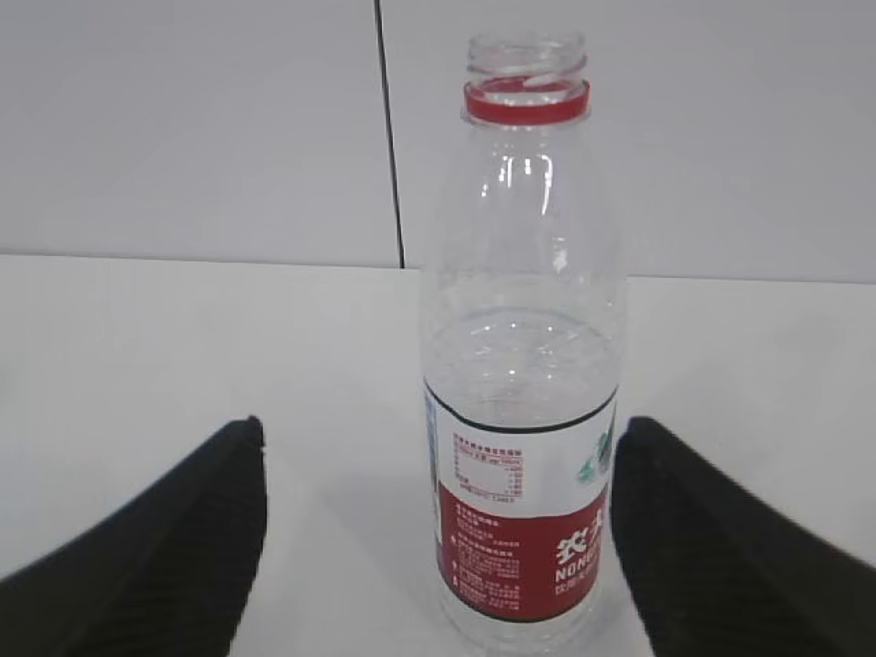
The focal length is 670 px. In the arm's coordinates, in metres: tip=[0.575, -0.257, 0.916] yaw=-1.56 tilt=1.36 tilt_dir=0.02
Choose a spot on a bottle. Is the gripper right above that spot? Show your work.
Bottle: at (527, 411)
Where the gripper would land: below the picture
Gap right in the picture ≈ 0.025 m
Gap up in the picture ≈ 0.052 m
Picture right, in the arm's axes = (cos(yaw), sin(yaw)) = (cos(-1.56), sin(-1.56)) = (0.011, -1.000)
Picture up, in the arm's axes = (-sin(yaw), cos(yaw)) = (1.000, 0.011)
Move = gap right × picture right + gap up × picture up = 0.025 × (0.011, -1.000) + 0.052 × (1.000, 0.011) = (0.052, -0.024) m
New position = tip + move = (0.575, -0.257) + (0.052, -0.024) = (0.627, -0.281) m
Length of the move = √(0.052² + (-0.024)²) = 0.057 m
Lined up (within 0.02 m)? 0.057 ≥ 0.02, so no
